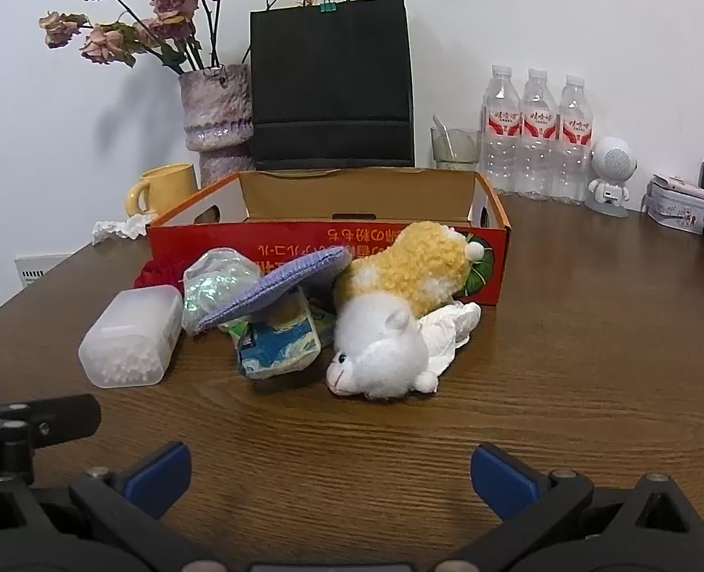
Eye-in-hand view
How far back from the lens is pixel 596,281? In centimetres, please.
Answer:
41.0
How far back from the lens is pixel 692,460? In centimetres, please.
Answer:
19.3
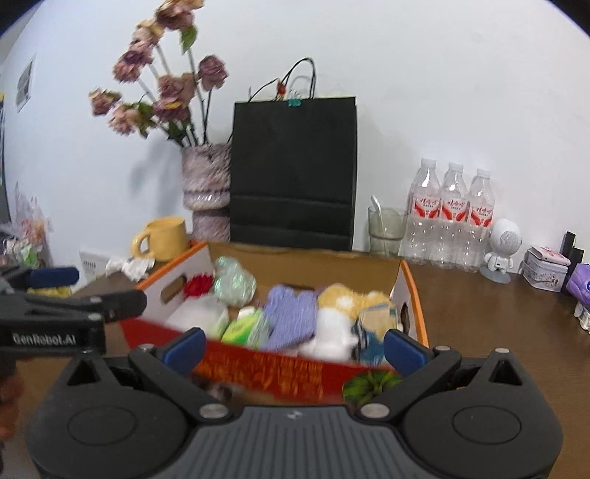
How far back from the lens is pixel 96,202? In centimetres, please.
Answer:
88.3
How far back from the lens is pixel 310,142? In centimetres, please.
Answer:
47.4
